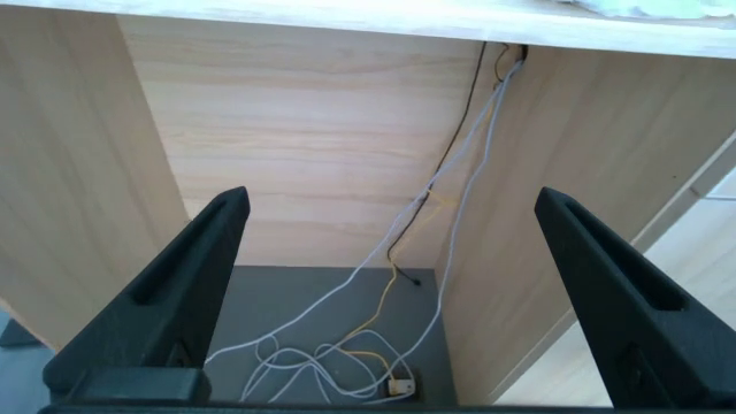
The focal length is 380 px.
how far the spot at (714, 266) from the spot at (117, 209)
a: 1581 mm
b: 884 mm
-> b
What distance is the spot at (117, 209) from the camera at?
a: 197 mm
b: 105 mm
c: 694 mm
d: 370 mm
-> c
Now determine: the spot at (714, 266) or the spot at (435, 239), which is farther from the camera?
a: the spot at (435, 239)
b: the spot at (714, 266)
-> a
